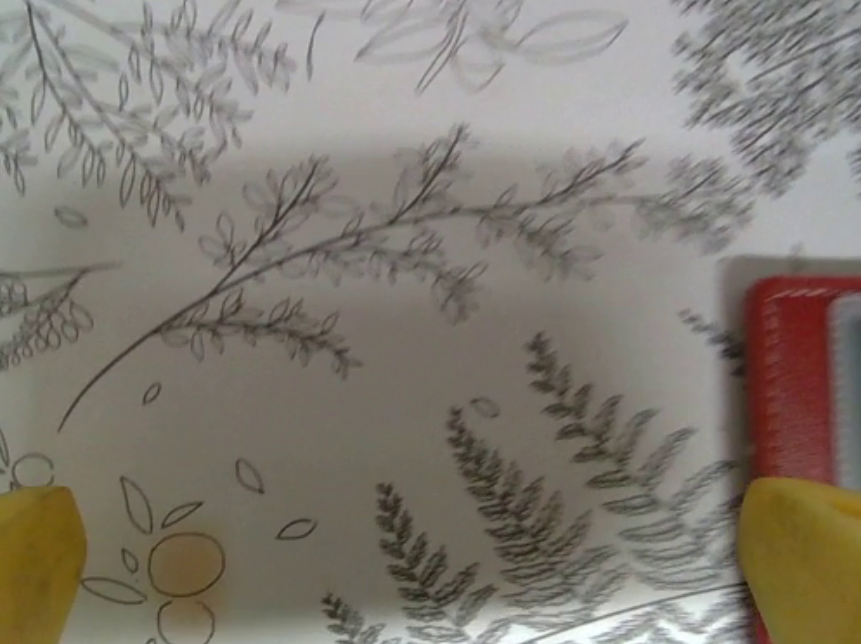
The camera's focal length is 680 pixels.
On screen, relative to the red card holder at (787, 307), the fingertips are lower.
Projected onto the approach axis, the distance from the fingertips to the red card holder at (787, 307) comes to 3.5 centimetres.
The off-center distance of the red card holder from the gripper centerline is 6.6 centimetres to the right.
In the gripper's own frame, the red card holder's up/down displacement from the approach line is 1.3 centimetres up.
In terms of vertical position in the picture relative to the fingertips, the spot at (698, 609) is further down.
